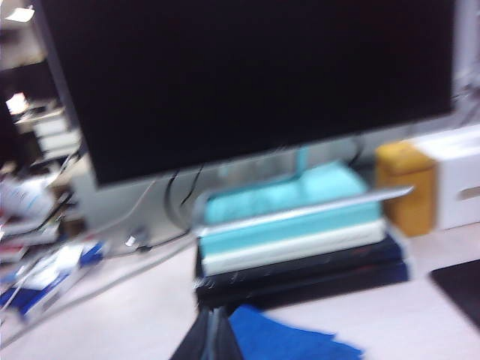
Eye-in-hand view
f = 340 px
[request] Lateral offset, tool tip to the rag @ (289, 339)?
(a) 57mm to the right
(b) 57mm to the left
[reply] a
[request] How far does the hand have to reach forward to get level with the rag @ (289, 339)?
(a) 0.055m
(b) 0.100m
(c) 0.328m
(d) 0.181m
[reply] d
